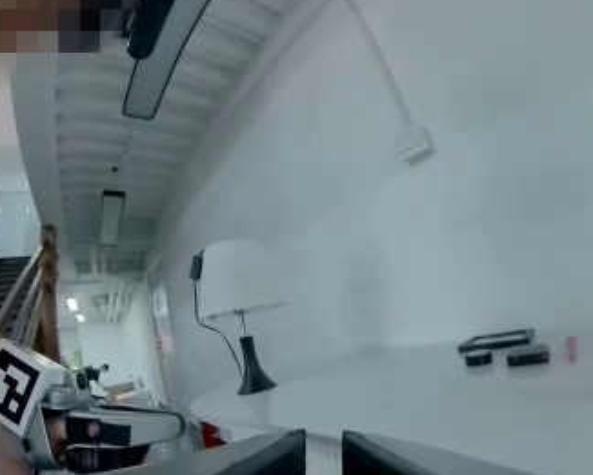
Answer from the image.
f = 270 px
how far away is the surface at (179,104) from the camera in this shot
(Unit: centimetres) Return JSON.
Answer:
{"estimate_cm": 208.0}
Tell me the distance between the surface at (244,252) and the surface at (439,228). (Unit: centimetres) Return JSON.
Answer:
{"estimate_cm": 52.6}
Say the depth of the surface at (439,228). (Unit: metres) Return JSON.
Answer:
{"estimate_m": 0.715}
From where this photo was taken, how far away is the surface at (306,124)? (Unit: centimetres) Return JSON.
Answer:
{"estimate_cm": 122.9}
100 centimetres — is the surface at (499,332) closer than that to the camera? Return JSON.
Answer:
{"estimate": true}
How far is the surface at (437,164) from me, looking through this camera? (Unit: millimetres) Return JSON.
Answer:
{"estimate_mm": 738}
